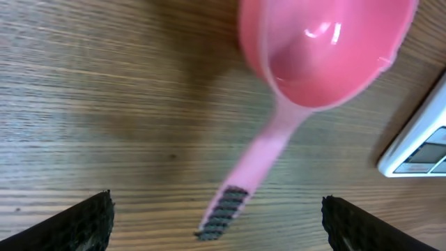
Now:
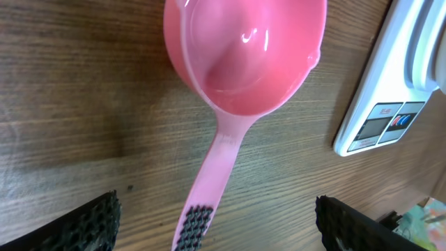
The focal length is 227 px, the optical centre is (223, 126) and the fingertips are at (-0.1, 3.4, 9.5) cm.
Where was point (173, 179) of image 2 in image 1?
[213, 159]
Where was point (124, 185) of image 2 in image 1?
[168, 152]
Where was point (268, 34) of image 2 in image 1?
[339, 31]
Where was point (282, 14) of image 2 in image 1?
[359, 12]
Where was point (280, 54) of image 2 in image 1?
[349, 51]
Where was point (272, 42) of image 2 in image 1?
[341, 39]
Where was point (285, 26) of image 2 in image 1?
[360, 24]
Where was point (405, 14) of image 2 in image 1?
out of view
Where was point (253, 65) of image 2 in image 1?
[317, 58]
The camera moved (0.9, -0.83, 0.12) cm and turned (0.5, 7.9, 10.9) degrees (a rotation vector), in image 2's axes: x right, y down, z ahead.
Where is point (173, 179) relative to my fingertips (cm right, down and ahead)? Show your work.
In image 1: (213, 159)
Lens distortion: small
With the camera's turn undone = (213, 159) rotated by (-0.5, -7.9, -10.9) degrees = (188, 166)
Disparity in x = 188 - 173 = 15 px
Pixels from centre = 188 - 223 = -35 px
Depth = (focal length * move right - pixels from centre * move ahead) / disparity = (227 * 0.9 - (-35) * 0.12) / 15 = (204.3 - (-4.2)) / 15 = 208.5 / 15 = 13.9 cm
Right of the camera = (x - centre x) * depth / focal length = (173 - 223) * 13.9 / 227 = -3.1 cm
Down from the camera = (y - centre y) * depth / focal length = (179 - 126) * 13.9 / 227 = 3.2 cm
From the fingertips = (right, down, depth) - fingertips = (-3.1, 3.2, 13.9) - (-0.1, 3.4, 9.5) = (-3.0, -0.2, 4.4) cm
Between the fingers? no
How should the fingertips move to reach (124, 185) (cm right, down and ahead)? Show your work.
In image 1: (168, 152)
Lens distortion: small, but the shift is too small to rely on once the turn is undone
Estimated depth: about 12.1 cm
Right of the camera = (x - centre x) * depth / focal length = (124 - 223) * 12.1 / 227 = -5.3 cm
Down from the camera = (y - centre y) * depth / focal length = (185 - 126) * 12.1 / 227 = 3.1 cm
From the fingertips = (right, down, depth) - fingertips = (-5.3, 3.1, 12.1) - (-0.1, 3.4, 9.5) = (-5.2, -0.3, 2.6) cm
Between the fingers? no
